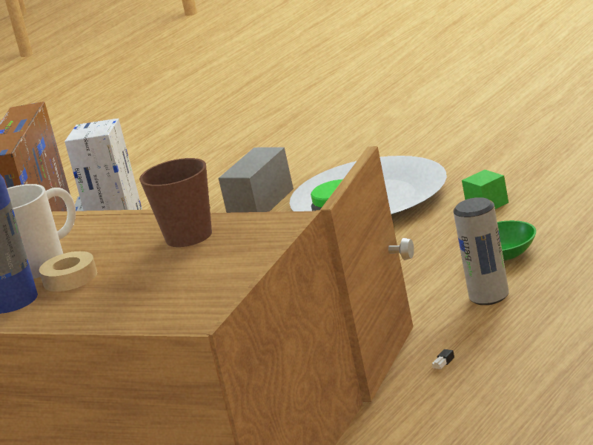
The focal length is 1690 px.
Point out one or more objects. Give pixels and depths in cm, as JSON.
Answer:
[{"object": "block", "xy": [256, 181], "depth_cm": 261.1}]

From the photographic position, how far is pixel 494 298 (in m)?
2.19

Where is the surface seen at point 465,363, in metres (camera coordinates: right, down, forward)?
(0.207, 0.172, 2.073)

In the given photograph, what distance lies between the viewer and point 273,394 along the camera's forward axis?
71.40 inches

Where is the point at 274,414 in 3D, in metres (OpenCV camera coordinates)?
(-0.023, 0.207, 1.816)

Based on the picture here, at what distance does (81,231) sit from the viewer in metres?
2.02

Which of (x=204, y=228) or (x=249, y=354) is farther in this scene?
(x=204, y=228)

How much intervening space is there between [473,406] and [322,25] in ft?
5.50

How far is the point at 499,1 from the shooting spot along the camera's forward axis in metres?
3.42

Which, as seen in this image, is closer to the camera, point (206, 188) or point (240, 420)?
point (240, 420)

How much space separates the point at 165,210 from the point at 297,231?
0.15 m

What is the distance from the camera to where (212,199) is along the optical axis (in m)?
2.75

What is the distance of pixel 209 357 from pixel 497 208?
34.64 inches

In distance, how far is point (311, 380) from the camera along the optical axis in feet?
6.24

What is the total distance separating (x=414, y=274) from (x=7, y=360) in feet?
2.31

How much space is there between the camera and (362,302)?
2013 mm

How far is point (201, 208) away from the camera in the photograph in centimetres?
190.3

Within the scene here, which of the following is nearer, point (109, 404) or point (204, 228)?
point (109, 404)
